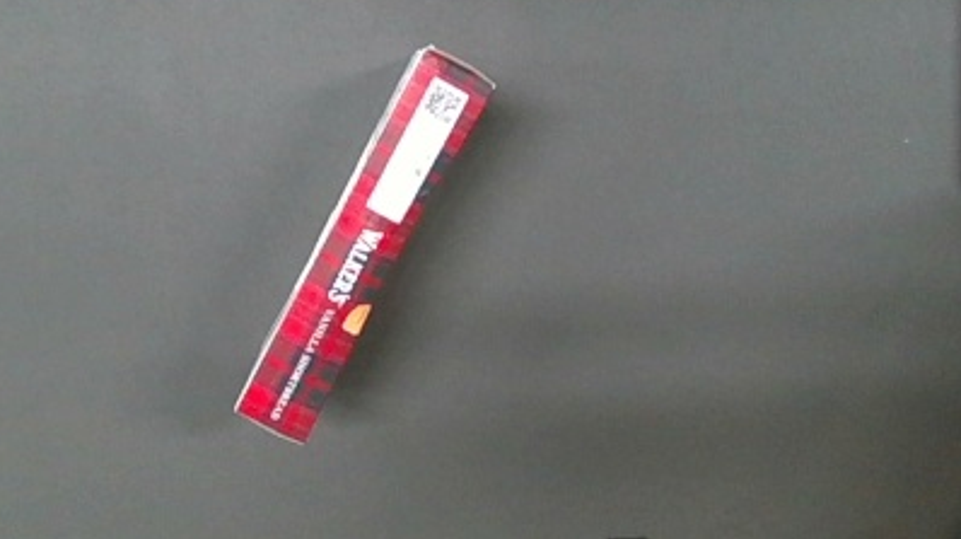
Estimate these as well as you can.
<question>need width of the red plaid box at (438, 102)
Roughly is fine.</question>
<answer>~4 cm.</answer>
